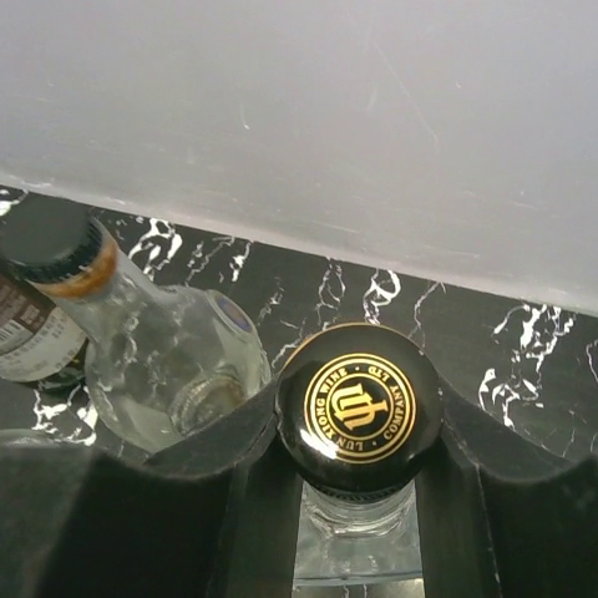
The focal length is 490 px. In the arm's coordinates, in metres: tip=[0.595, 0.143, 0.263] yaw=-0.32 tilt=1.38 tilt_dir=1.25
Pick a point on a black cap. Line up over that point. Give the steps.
Black cap: at (358, 393)
Spot straight below the gripper: (361, 491)
Offset right in the picture: about -0.001 m
Offset up in the picture: about -0.026 m (as if seen from straight overhead; perspective puts the point's pixel above the landing spot)
Picture right, in the arm's axes = (cos(yaw), sin(yaw)) = (cos(-0.32), sin(-0.32)) = (0.949, -0.315)
Picture up, in the arm's axes = (-sin(yaw), cos(yaw)) = (0.315, 0.949)
Move = offset right * picture right + offset up * picture up = -0.001 * (0.949, -0.315) + (-0.026) * (0.315, 0.949) = (-0.009, -0.024) m
Goal = tip + move = (0.595, 0.143) + (-0.009, -0.024) = (0.586, 0.119) m
Distance to move = sqrt((-0.009)^2 + (-0.024)^2) = 0.026 m
Lined up before the move (within 0.02 m)? 0.026 >= 0.02, so no
